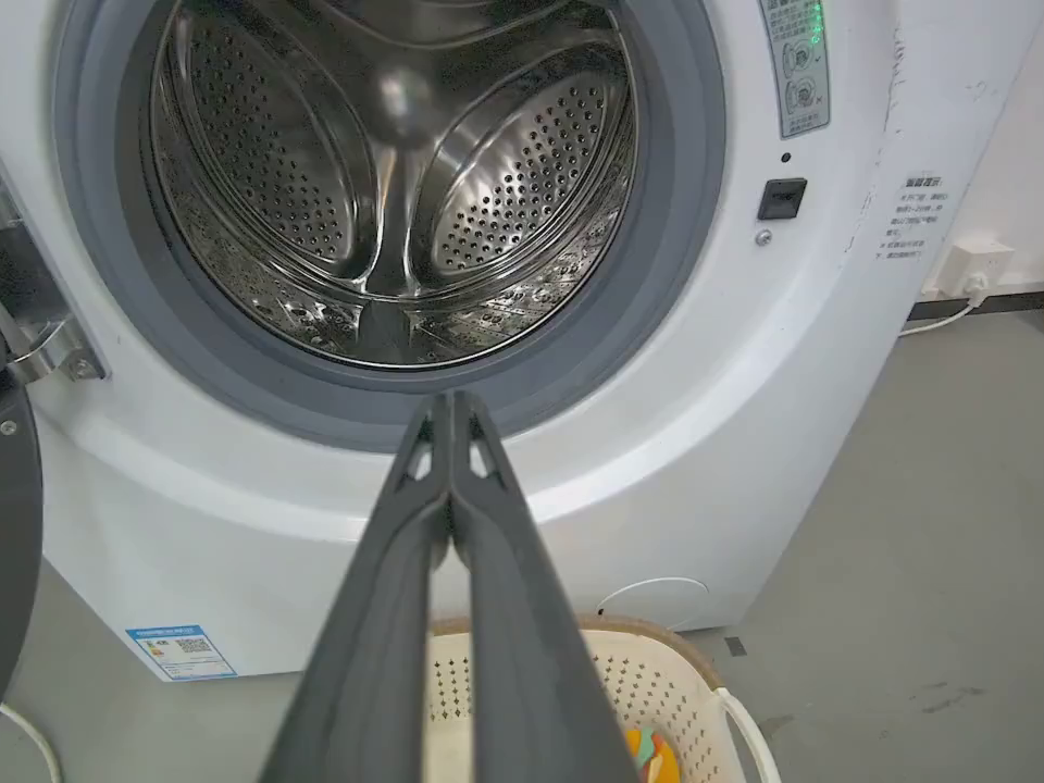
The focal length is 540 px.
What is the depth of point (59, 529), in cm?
39.9
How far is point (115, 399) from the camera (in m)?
0.351
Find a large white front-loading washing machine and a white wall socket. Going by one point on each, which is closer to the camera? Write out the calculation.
Large white front-loading washing machine: pixel (665, 262), depth ≈ 31.5 cm
White wall socket: pixel (978, 253), depth ≈ 93.2 cm
Compare the depths: 31.5 < 93.2
Closer: large white front-loading washing machine
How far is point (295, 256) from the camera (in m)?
0.399
